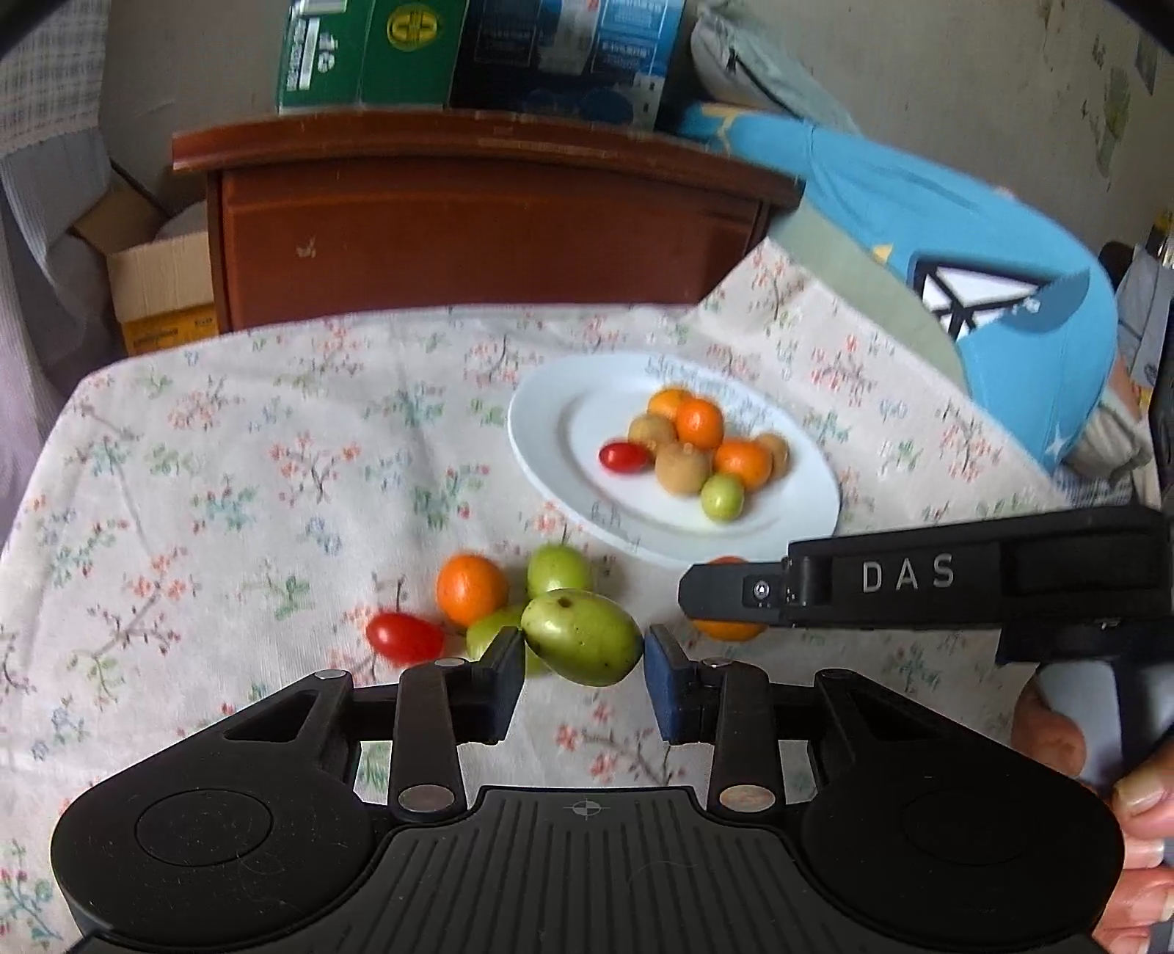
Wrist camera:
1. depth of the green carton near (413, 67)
Roughly 10in from the viewpoint.
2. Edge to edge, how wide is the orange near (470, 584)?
About 1in.
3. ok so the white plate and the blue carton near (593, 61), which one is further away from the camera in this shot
The blue carton is further.
